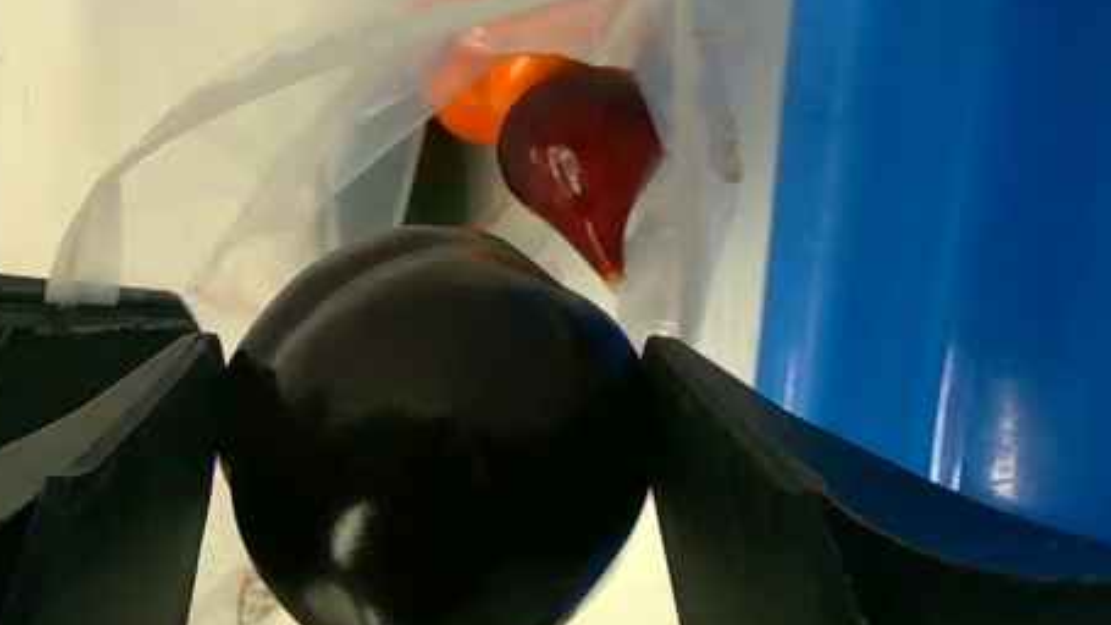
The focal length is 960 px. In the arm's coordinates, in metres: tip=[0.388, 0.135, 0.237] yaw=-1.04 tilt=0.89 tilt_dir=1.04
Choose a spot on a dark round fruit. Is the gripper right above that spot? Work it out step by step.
Dark round fruit: at (428, 455)
Where the gripper would land: (430, 357)
Offset right in the picture ≈ 0.016 m
Offset up in the picture ≈ -0.004 m
Picture right, in the arm's axes = (cos(yaw), sin(yaw)) = (cos(-1.04), sin(-1.04)) = (0.506, -0.862)
Picture up, in the arm's axes = (-sin(yaw), cos(yaw)) = (0.862, 0.506)
Move = offset right × picture right + offset up × picture up = 0.016 × (0.506, -0.862) + (-0.004) × (0.862, 0.506) = (0.005, -0.016) m
New position = tip + move = (0.388, 0.135) + (0.005, -0.016) = (0.393, 0.119) m
Length of the move = √(0.005² + (-0.016)²) = 0.017 m
Lined up (within 0.02 m)? 0.017 < 0.02, so yes
